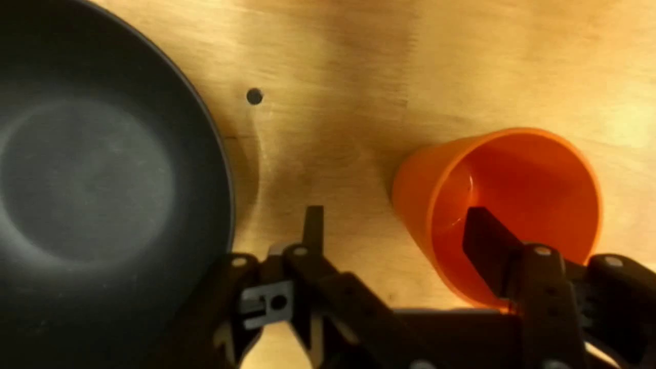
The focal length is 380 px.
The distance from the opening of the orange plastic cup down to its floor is 8.3cm.
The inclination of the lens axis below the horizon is 79°.
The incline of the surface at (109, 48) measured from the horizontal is 70°.
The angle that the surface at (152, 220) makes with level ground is 2°.
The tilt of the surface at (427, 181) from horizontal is 83°.
